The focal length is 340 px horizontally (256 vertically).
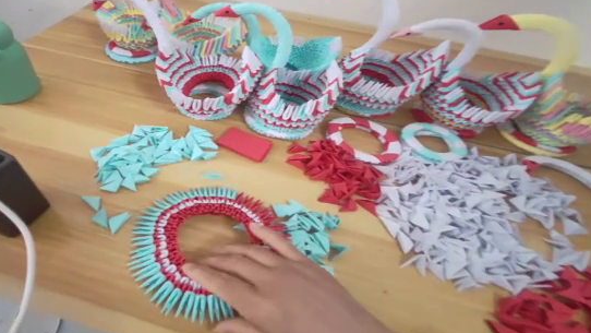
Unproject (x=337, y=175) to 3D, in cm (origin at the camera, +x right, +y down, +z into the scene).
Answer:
(4.6, 1.1, 44.7)

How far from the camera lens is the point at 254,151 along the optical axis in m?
0.44

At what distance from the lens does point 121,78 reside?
0.46 metres

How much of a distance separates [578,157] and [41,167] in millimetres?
711

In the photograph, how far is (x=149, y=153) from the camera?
1.258ft

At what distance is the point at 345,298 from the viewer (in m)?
0.29

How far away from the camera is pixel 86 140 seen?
374 mm

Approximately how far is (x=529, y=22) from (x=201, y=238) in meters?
0.51

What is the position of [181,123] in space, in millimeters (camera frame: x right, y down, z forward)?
(-147, -70, 431)

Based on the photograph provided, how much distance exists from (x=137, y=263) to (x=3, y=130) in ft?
0.89

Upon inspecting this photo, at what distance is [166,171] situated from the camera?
389mm

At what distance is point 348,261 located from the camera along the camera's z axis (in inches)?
15.60

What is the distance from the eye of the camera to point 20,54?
0.33m

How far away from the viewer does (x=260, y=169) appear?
428 mm

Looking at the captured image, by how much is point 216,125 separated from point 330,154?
15.2cm

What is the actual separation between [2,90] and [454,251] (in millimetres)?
559

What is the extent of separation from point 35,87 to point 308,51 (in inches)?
16.30

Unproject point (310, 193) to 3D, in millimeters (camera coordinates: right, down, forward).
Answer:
(14, 38, 430)
